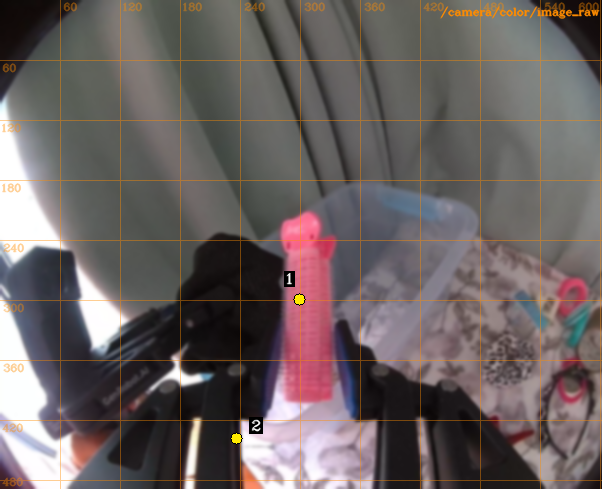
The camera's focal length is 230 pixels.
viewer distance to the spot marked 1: 12 cm
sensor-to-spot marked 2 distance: 5 cm
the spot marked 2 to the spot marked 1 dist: 8 cm
